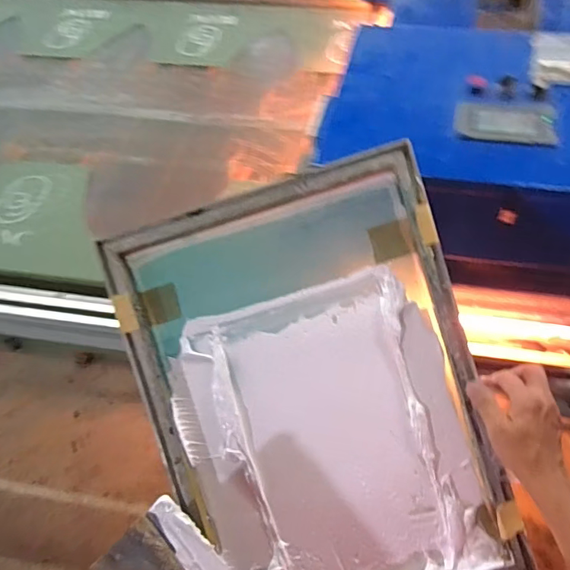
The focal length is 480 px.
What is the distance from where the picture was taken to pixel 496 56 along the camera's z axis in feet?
2.683

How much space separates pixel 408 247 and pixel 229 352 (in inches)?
10.15

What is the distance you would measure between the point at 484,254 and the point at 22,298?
3.147 ft

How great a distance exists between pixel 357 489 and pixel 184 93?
4.335ft

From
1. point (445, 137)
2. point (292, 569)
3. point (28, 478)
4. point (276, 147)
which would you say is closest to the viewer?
point (292, 569)

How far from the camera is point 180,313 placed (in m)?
0.644

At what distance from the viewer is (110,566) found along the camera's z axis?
1.608 feet

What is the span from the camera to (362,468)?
22.29 inches

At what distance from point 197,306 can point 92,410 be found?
3.996 ft

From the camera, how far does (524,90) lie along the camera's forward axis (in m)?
0.766

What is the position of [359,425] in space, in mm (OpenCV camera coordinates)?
(95, 179, 578)

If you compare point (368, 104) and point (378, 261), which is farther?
point (368, 104)

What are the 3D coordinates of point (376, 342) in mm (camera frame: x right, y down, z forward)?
(116, 74, 584)

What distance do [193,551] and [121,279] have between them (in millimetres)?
331

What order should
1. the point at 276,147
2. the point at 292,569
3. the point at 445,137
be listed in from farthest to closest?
the point at 276,147 → the point at 445,137 → the point at 292,569

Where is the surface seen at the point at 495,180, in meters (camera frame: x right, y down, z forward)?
(0.297, -0.144, 0.664)

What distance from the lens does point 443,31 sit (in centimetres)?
89.8

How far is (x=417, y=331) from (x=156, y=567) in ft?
1.297

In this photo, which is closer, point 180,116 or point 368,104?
point 368,104

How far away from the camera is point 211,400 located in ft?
1.977

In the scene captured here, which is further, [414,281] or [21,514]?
[21,514]

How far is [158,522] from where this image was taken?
1.607ft

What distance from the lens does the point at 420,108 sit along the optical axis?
77.2 cm
